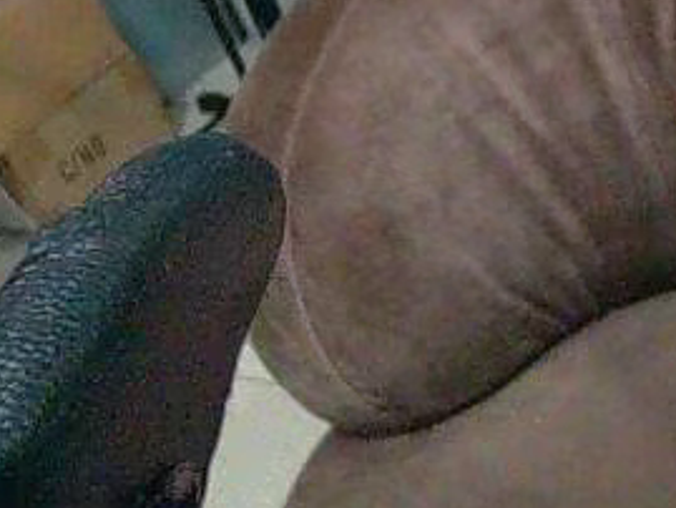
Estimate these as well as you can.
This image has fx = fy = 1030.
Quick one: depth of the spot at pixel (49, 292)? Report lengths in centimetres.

The spot at pixel (49, 292) sits about 7.3 centimetres away.

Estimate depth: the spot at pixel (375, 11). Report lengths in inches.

Its depth is about 26.2 inches.

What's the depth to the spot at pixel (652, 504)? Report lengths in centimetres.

About 57.4 centimetres.

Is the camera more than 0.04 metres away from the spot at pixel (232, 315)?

yes

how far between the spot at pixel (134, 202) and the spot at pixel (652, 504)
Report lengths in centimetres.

Roughly 54.8 centimetres.

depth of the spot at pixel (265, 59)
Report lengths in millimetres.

About 701 millimetres.

